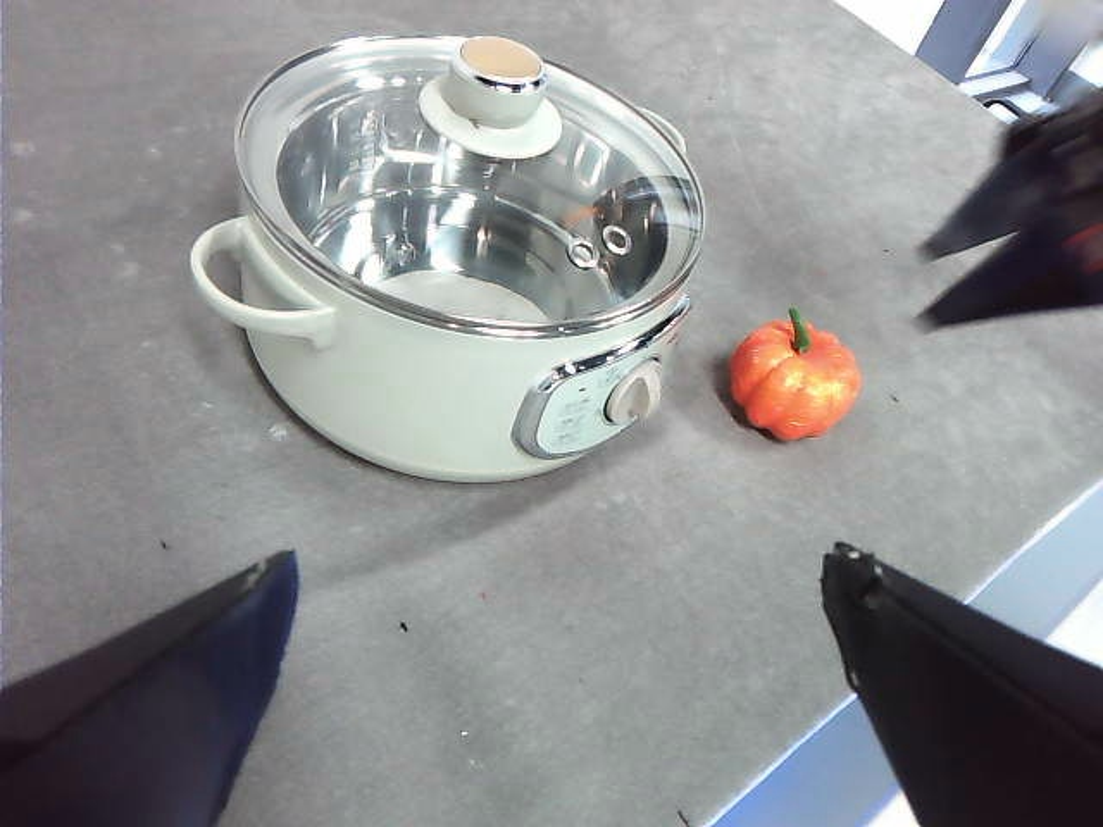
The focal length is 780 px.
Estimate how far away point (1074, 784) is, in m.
0.079
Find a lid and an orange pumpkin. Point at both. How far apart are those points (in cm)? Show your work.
Lid: pixel (479, 224), depth: about 51.1 cm
Orange pumpkin: pixel (795, 374), depth: about 49.6 cm
Gap across the image: about 22.4 cm
Depth gap = 51.1 - 49.6 = 1.5 cm
Distance = sqrt(gap across the image^2 + depth gap^2) = sqrt(22.4^2 + 1.5^2) = 22.5 cm
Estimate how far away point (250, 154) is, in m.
0.377
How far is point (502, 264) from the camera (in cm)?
53.2
